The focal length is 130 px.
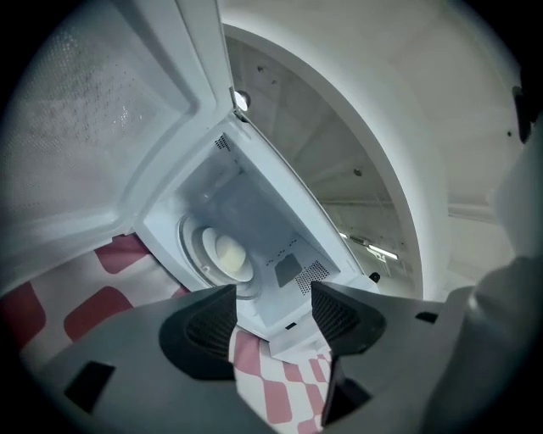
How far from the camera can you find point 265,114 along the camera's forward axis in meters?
3.812

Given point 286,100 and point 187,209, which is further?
point 286,100

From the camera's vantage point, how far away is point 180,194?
22.6 centimetres

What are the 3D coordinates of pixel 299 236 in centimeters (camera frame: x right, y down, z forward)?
(8.7, 5.6, 40.8)

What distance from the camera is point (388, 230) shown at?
304.9 centimetres

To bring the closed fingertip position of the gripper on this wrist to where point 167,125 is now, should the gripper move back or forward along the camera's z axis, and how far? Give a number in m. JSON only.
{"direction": "back", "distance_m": 0.030}

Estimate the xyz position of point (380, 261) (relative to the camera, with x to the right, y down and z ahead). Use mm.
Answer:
(3795, 1484, 3634)

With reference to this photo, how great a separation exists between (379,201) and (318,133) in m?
2.372

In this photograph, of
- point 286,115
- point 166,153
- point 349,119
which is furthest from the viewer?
point 286,115

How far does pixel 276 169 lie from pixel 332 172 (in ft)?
13.853

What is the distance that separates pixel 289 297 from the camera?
0.767 feet

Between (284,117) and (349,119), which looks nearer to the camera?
(349,119)

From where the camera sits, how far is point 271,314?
0.723 feet

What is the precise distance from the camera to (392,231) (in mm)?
2880

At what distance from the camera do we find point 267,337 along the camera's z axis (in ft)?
0.659

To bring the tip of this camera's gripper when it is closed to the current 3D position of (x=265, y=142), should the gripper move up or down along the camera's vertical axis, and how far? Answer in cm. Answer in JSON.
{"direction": "up", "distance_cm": 15.0}

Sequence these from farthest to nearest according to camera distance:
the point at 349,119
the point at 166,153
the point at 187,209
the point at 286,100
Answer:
the point at 286,100, the point at 349,119, the point at 187,209, the point at 166,153

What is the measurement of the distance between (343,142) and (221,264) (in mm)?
3456

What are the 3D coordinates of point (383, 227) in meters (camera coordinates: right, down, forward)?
(3.320, 0.240, 3.140)

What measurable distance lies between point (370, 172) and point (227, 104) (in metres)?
3.388

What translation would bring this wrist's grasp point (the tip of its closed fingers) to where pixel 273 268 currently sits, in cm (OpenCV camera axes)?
(-0.6, 9.4, 26.3)

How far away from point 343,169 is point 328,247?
384.1 cm

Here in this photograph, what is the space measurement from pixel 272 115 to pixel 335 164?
263.8 cm

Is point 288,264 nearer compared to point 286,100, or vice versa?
point 288,264

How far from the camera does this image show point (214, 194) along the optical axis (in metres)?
0.369

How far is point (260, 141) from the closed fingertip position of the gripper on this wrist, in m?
0.157

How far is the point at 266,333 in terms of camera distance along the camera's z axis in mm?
200
